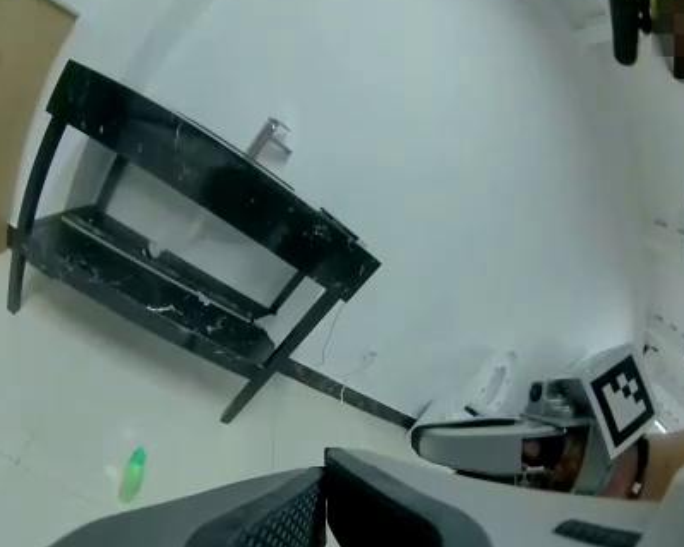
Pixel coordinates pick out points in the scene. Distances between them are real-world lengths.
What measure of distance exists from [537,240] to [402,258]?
872 millimetres

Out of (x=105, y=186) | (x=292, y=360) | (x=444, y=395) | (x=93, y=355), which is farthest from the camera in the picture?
(x=444, y=395)

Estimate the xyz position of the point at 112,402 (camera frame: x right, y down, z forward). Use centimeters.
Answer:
(-74.8, 38.3, 58.5)

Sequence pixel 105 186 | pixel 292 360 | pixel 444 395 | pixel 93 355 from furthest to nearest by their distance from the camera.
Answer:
1. pixel 444 395
2. pixel 292 360
3. pixel 105 186
4. pixel 93 355

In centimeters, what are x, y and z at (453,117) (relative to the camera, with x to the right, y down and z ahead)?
(48.4, -69.6, 105.3)

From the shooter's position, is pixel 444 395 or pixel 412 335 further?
pixel 444 395

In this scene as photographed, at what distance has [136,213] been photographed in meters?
0.926

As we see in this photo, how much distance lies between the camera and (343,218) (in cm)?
113.6

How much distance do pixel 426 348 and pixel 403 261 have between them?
1.971 feet

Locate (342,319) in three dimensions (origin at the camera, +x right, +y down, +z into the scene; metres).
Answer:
(0.001, 0.236, 1.311)

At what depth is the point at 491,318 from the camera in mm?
1503

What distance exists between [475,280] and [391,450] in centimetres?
117.5

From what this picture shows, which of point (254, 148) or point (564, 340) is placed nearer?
point (254, 148)

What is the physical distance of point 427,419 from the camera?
5.158 ft

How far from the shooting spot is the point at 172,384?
81.8 centimetres

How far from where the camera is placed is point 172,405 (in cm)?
74.4

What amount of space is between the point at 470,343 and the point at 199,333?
155.5 cm

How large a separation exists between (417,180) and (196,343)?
3.537 feet

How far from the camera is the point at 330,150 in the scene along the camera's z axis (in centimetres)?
103.0

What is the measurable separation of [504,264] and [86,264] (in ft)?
6.071

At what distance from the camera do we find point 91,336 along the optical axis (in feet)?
2.331

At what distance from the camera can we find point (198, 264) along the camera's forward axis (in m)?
1.070

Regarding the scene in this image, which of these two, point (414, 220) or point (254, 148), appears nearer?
point (254, 148)
